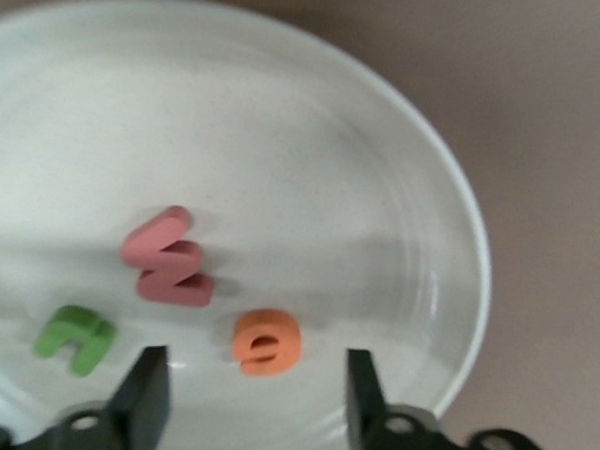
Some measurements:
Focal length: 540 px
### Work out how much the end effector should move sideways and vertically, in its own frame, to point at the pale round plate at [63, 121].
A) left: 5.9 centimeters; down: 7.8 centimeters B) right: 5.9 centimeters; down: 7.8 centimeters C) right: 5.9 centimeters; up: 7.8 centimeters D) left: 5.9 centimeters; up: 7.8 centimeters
D

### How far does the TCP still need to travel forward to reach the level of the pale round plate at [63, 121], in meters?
0.007 meters

